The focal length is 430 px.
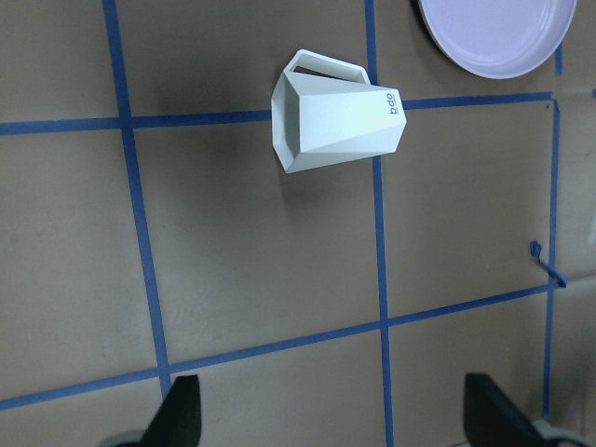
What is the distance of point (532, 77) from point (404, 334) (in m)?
0.324

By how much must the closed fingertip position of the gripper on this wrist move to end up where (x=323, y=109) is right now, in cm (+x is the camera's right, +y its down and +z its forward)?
(0.5, -14.5, 16.9)

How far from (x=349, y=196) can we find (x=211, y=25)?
7.70 inches

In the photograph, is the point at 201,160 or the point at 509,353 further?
the point at 509,353

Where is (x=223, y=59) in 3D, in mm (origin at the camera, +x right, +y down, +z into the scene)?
(-66, -137, 361)

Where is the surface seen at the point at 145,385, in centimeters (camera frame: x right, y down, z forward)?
(-13.8, 14.3, 37.9)

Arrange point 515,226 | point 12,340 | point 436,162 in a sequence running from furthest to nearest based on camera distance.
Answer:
point 515,226
point 436,162
point 12,340

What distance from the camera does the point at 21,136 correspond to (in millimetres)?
317

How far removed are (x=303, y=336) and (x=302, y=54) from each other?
0.875ft

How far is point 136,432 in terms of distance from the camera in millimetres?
385

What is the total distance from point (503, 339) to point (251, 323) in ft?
1.076

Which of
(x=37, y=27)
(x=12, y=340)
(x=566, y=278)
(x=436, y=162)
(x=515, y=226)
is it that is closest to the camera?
(x=37, y=27)

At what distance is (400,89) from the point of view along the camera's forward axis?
42.7 cm

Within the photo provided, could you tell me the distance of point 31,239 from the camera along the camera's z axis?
32.9 cm

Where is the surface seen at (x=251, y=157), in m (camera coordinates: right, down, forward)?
(-0.045, -0.058, 0.383)

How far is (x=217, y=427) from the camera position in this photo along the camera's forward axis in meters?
0.412

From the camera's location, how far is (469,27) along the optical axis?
17.29 inches

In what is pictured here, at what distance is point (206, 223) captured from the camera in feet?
1.239

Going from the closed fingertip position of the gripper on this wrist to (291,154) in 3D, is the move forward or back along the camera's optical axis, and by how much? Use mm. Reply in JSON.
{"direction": "forward", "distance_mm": 197}

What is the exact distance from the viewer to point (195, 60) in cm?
35.4

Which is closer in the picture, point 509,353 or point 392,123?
point 392,123

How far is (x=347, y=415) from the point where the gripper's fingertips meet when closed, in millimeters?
341

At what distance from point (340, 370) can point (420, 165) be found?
0.231 m

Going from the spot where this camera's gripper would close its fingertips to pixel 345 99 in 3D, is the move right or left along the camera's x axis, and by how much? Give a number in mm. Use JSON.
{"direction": "right", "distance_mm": 23}

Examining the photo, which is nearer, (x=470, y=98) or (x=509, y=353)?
(x=470, y=98)

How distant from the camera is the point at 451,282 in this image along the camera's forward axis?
0.490m

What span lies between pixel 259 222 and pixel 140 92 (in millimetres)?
146
